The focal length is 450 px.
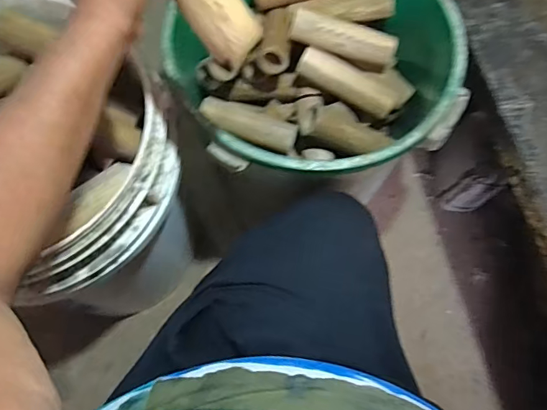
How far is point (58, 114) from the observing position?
348 millimetres

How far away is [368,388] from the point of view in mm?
389

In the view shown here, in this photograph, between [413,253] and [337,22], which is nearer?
[337,22]

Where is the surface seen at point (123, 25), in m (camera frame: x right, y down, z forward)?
(-0.125, -0.149, 0.379)

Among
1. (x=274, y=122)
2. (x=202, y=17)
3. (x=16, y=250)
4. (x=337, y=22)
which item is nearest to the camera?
(x=16, y=250)

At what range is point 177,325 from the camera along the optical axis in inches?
19.92

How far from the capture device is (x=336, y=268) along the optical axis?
1.820 ft

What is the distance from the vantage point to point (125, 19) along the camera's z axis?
379 millimetres

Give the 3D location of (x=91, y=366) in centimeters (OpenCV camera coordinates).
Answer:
(-40.6, 36.2, 101.5)

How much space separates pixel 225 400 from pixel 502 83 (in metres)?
0.586

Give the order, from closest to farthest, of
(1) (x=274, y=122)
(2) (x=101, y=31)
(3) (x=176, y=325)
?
(2) (x=101, y=31), (3) (x=176, y=325), (1) (x=274, y=122)

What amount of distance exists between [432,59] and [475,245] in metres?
0.577

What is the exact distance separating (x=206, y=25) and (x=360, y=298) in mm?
352

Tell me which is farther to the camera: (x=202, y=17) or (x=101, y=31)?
(x=202, y=17)

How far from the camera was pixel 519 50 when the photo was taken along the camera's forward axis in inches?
27.03

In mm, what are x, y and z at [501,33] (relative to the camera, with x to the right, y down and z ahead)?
(353, -265, 702)

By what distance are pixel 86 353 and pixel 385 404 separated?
2.763 ft

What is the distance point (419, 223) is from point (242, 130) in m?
0.550

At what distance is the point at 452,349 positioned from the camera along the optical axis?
3.376 feet

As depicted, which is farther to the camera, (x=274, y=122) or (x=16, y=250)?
(x=274, y=122)

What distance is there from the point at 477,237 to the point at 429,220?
5.51 inches

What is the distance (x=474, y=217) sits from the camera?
115.1cm

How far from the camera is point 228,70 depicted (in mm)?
763
